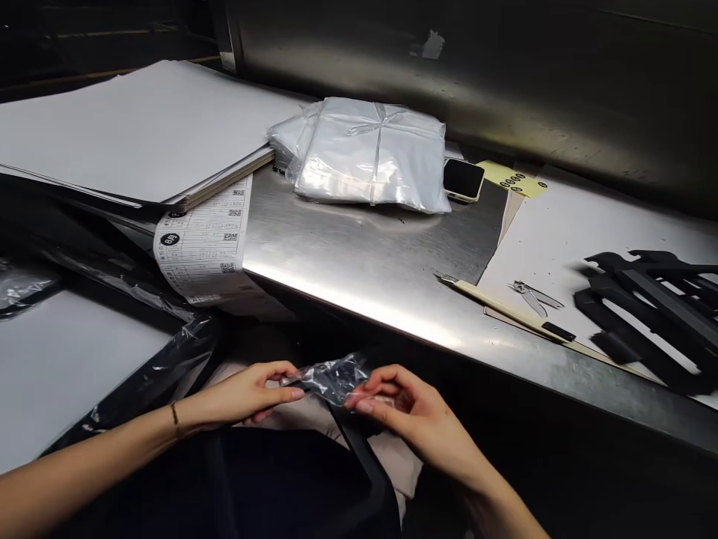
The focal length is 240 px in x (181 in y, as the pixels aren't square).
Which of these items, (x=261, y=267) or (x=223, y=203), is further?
(x=223, y=203)

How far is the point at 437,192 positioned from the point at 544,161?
0.348m

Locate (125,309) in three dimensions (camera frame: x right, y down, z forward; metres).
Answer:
(-0.449, 0.103, 0.402)

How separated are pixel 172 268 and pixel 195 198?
0.354 feet

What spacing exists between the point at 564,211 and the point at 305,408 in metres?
0.585

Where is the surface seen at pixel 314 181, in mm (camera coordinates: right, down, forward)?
(-60, -156, 305)

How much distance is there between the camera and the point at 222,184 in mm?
272

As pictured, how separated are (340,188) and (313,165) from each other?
5.5 cm

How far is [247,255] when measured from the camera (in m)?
0.242

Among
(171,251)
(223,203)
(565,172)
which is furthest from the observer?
(565,172)

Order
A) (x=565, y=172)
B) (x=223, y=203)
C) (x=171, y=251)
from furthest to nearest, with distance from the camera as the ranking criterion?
(x=565, y=172), (x=223, y=203), (x=171, y=251)

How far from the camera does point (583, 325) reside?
292 mm

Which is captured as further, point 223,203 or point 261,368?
point 223,203

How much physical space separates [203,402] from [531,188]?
2.046 feet

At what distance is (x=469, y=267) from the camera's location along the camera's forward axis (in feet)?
1.013

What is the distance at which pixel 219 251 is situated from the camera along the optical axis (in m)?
0.234

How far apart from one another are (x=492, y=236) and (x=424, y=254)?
0.123 metres

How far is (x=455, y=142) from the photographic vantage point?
521mm

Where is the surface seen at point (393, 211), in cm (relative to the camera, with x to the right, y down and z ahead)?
(4.9, -11.2, 35.0)

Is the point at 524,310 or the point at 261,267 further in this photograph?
the point at 524,310

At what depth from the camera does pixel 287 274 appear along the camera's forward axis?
24.1cm

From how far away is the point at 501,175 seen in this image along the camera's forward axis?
0.482m

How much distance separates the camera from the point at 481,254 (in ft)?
1.078
